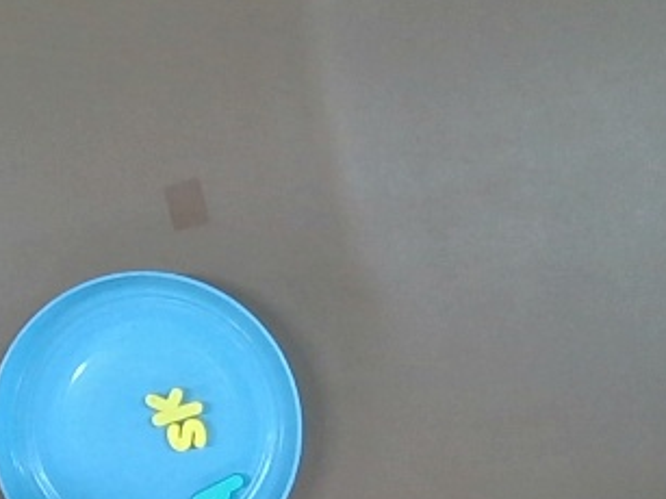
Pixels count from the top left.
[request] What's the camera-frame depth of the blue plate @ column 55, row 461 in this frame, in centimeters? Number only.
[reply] 51.8
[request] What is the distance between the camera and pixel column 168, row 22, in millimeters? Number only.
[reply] 554
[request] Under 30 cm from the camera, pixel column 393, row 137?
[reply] No.
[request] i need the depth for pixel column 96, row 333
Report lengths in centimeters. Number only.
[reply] 52.6
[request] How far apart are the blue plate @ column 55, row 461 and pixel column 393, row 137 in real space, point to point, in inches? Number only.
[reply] 11.8
